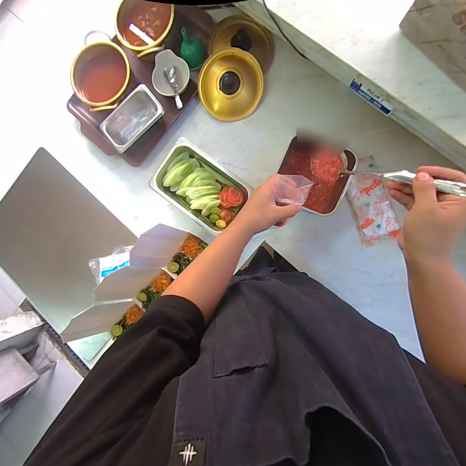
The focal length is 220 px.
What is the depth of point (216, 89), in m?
0.572
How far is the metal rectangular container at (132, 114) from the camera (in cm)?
63.3
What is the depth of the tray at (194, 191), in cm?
60.4
